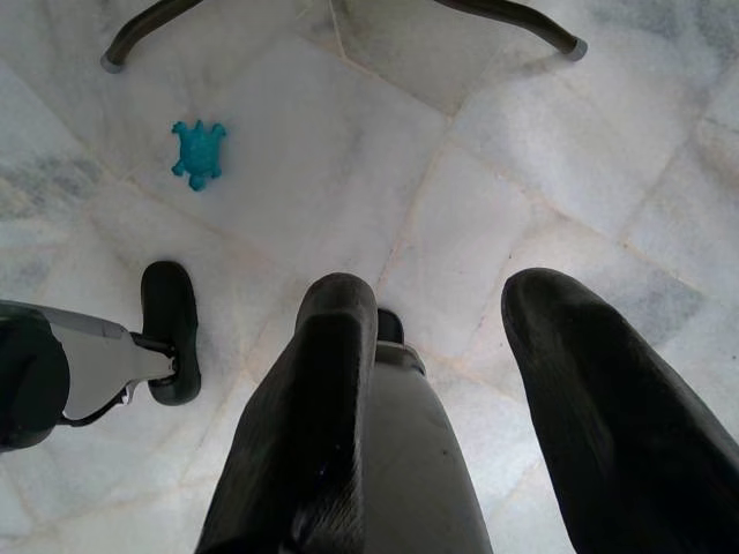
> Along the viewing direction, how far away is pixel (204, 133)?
61.1 cm.
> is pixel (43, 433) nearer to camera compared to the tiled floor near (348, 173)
Yes.
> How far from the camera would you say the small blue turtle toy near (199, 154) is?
61.2 cm.
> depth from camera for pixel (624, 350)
6.8 cm.
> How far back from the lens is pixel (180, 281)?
61.4 cm.
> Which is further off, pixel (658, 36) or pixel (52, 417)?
Pixel (658, 36).
